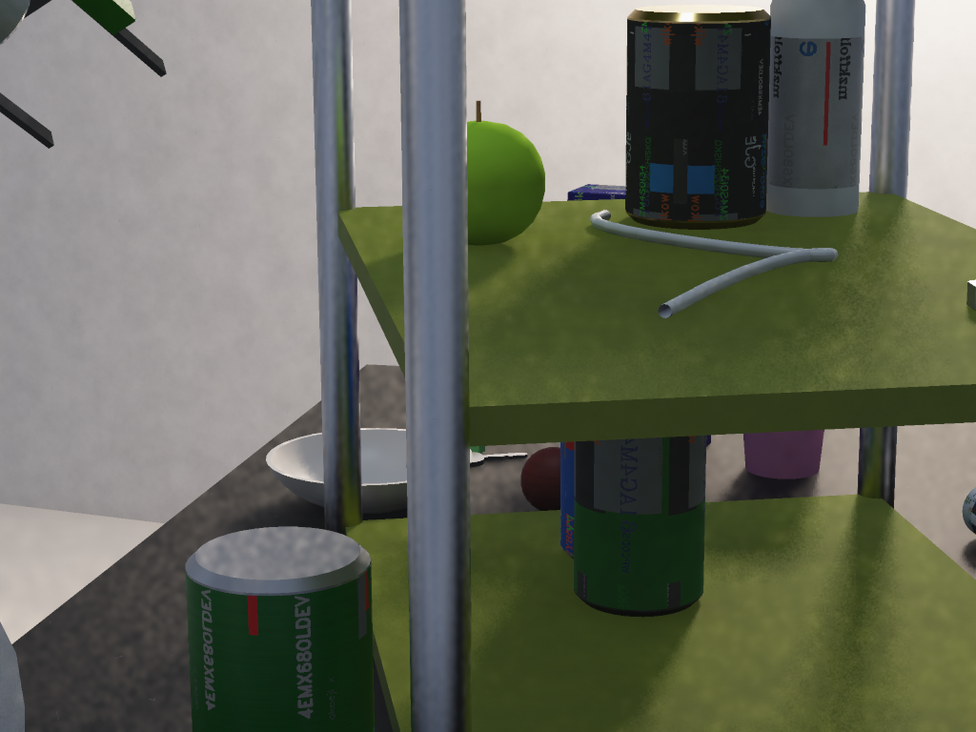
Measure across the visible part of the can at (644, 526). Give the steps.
True span: about 6.5 cm
Edge pixels: (574, 526), (703, 526)
Apparent span = 703 - 574 = 129 px
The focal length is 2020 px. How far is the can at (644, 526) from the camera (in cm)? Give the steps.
Depth = focal length * true span / apparent span = 2020 * 6.5 / 129 = 101.8 cm
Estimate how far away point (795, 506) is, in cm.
117.8
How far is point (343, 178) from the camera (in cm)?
110.0
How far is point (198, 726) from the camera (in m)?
0.805
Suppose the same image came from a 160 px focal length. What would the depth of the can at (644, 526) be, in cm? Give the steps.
Depth = focal length * true span / apparent span = 160 * 6.5 / 129 = 8.1 cm
